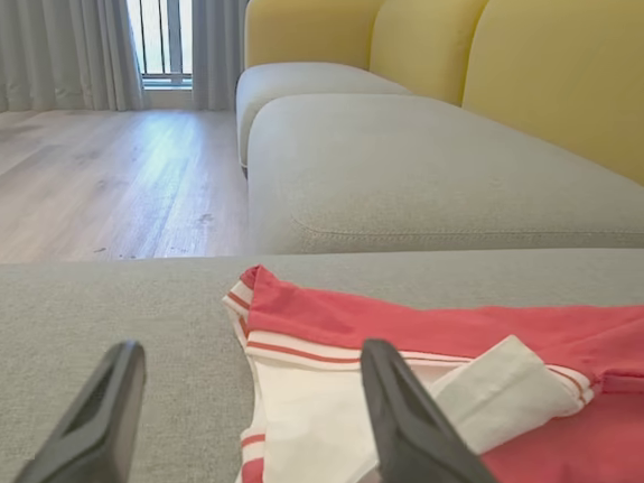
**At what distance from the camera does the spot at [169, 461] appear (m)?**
roughly 0.222 m

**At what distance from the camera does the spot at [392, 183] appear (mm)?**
roughly 744 mm

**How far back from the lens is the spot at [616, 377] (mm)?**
roughly 257 mm

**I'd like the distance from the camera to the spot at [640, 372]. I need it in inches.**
roughly 10.3 in

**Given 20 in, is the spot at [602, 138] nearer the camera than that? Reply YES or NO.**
NO

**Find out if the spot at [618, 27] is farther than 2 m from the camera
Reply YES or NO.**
NO

